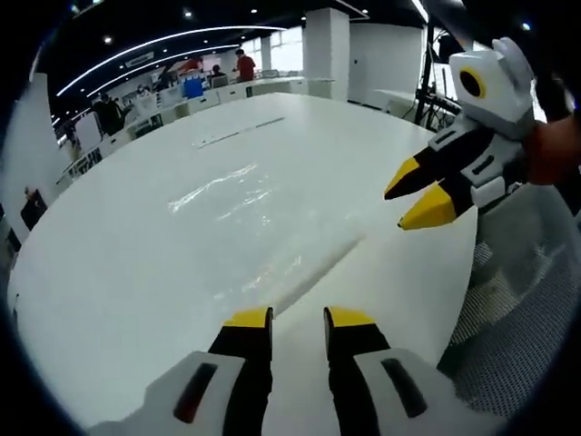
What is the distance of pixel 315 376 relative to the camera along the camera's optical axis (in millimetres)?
112

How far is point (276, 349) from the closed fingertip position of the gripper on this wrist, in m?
0.058

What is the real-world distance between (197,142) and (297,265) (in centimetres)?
47.5

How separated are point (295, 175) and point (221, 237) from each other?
6.18 inches

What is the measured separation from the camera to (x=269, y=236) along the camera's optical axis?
8.60 inches

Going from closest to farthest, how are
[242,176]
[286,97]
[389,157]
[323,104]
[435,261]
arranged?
[435,261], [242,176], [389,157], [323,104], [286,97]

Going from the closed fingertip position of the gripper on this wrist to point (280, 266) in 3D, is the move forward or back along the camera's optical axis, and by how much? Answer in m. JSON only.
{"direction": "forward", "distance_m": 0.065}

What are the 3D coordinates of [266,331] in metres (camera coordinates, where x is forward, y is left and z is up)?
(0.080, 0.014, -0.054)

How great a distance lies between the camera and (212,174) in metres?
0.323

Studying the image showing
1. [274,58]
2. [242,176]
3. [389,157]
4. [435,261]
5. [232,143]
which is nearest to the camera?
[435,261]

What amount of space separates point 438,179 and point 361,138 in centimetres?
34.7

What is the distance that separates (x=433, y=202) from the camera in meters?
0.113

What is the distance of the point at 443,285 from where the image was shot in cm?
15.8

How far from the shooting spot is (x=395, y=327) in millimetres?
136

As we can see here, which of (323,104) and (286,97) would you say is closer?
(323,104)

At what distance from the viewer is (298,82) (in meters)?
2.813

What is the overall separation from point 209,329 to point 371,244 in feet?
0.627

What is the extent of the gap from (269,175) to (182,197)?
0.150 meters

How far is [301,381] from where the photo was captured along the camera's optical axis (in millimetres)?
109

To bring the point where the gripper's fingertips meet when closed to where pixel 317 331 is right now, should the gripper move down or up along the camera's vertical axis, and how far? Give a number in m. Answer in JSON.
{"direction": "down", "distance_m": 0.044}

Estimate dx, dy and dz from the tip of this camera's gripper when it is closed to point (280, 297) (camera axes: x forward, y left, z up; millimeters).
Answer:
(42, 11, -22)

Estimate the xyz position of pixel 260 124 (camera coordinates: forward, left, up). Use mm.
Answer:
(531, 106, 287)

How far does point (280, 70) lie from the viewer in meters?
4.038

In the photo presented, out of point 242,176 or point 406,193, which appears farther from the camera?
point 242,176

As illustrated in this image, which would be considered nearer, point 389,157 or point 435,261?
point 435,261

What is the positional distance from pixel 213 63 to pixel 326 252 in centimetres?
569.5

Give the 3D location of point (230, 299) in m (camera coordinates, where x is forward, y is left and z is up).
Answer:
(0.163, 0.061, -0.076)
